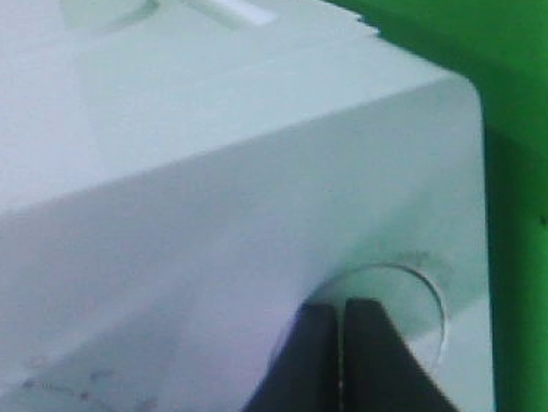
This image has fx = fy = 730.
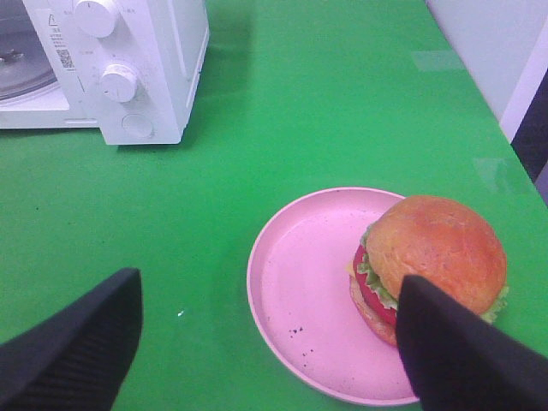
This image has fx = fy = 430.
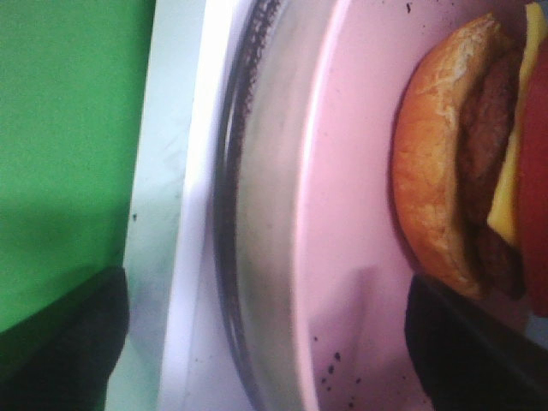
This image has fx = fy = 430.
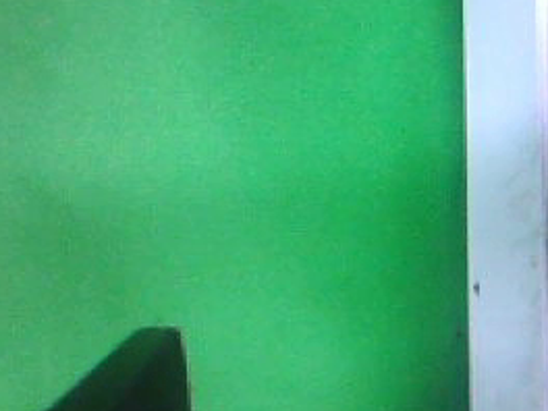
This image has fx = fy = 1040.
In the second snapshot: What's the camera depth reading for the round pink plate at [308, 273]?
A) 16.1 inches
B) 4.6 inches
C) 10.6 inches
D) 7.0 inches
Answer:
A) 16.1 inches
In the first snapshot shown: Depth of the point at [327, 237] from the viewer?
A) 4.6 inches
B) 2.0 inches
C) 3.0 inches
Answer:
A) 4.6 inches
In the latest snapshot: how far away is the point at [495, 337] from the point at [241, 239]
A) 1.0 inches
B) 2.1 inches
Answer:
B) 2.1 inches
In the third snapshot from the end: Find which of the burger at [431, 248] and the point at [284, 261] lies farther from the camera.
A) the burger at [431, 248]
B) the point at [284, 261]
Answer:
B) the point at [284, 261]
